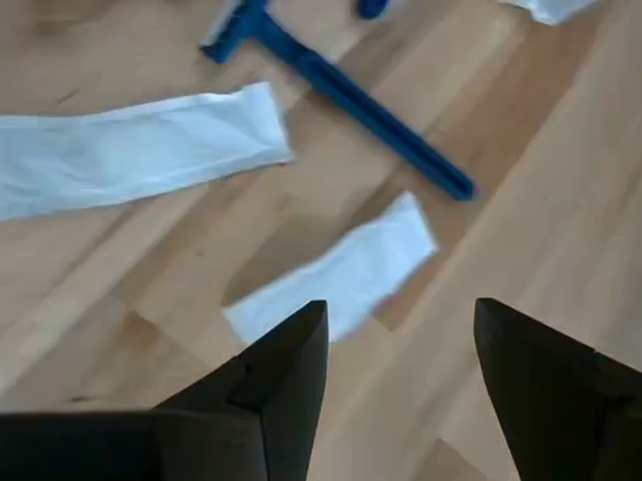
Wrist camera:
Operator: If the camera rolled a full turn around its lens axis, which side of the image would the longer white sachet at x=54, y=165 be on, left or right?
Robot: Left.
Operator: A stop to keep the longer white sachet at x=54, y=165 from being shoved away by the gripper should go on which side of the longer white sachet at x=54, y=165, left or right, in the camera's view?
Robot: Left.
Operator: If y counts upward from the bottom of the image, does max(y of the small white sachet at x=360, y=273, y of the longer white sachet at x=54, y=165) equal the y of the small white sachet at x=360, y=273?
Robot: No.
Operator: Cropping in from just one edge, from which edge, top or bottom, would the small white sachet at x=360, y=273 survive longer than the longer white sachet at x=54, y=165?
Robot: Top.
